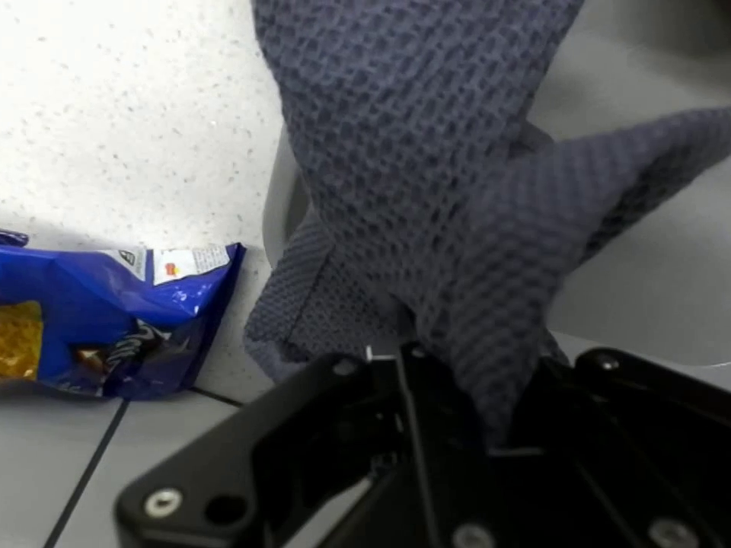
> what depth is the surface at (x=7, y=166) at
0.273 m
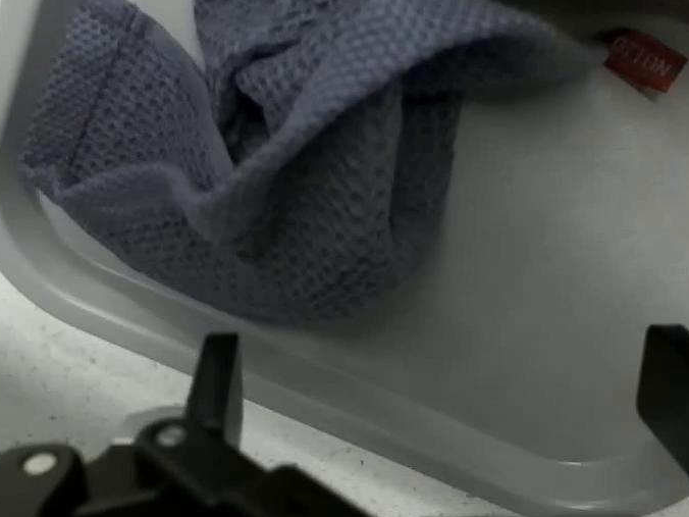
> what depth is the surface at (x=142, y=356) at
0.300 m
